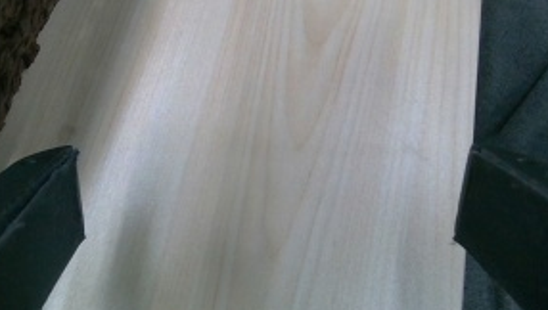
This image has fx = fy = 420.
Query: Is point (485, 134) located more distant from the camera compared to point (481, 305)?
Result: yes
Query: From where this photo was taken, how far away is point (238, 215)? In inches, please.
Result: 5.7 in
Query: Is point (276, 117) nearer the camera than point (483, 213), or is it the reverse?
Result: point (483, 213)
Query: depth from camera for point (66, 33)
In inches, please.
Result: 5.6 in
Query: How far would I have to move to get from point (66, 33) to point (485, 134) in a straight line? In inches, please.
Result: 10.5 in
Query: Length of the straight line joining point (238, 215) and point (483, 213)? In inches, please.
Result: 3.1 in
